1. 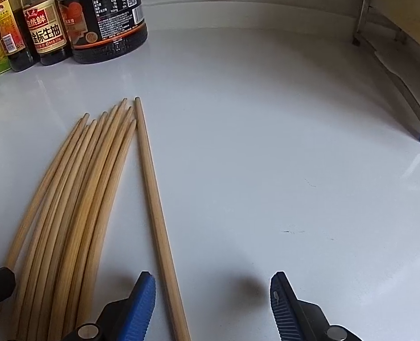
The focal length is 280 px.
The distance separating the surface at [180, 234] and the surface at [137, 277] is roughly 3.2 centimeters.
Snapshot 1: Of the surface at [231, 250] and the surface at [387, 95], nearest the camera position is the surface at [231, 250].
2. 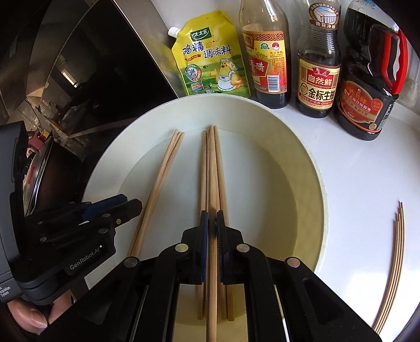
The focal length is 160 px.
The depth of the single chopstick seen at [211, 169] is 18.9 centimeters.
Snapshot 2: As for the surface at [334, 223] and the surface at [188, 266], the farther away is the surface at [334, 223].
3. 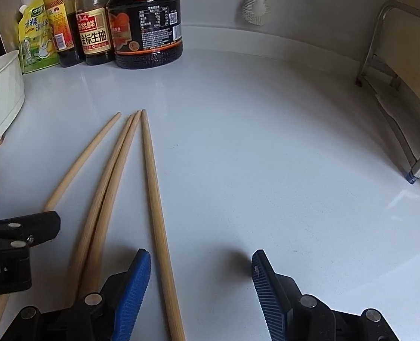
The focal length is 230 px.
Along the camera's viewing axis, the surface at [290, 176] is 16.4 centimeters out.
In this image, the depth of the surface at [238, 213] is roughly 14.2 centimeters.
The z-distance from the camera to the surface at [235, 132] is 19.4 centimeters.
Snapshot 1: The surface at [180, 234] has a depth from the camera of 14.2 centimeters.
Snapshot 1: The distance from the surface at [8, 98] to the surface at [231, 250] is 34.6 centimeters.
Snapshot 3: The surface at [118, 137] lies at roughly 18.9 centimeters from the camera.
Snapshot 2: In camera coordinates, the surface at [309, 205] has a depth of 11.5 centimeters.
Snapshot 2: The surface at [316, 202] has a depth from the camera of 10.1 centimeters.
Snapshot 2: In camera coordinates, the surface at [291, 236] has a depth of 13.7 centimeters.
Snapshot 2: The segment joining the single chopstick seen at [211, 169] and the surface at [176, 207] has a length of 6.3 centimeters.
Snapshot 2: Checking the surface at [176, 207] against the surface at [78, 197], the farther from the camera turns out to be the surface at [78, 197].
